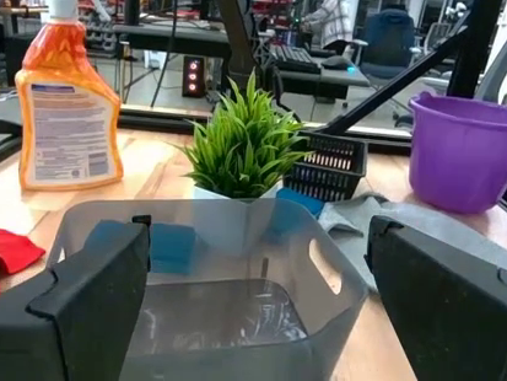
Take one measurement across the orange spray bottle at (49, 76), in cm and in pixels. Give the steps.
Real size ≈ 9.0 cm
Opposite edges: (16, 78), (98, 75)
Size in pixels = √((98 - 16)² + (78 - 75)²) = 82 px
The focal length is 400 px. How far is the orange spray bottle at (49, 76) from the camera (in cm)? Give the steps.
Depth = focal length × real size / size in pixels = 400 × 9.0 / 82 = 43.9 cm
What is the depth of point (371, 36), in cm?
395.6
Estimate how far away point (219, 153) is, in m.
0.365
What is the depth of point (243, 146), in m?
0.361
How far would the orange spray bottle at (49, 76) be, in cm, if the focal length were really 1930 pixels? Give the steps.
Depth = focal length × real size / size in pixels = 1930 × 9.0 / 82 = 211.8 cm
